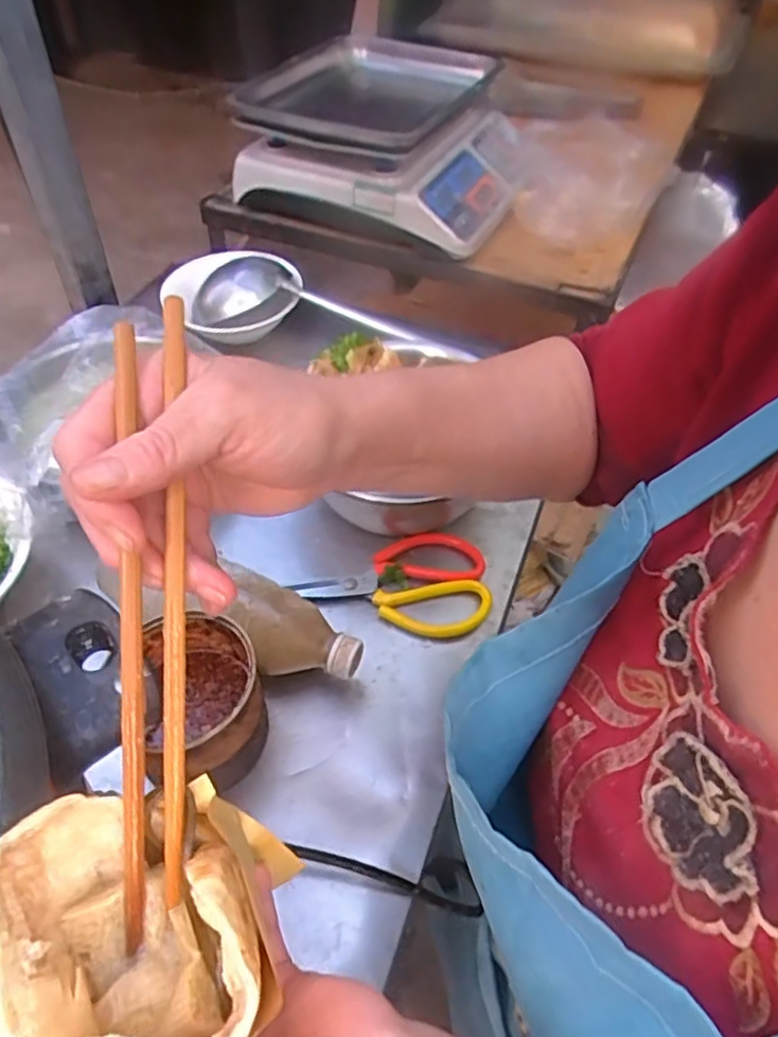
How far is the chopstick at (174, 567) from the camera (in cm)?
23.4
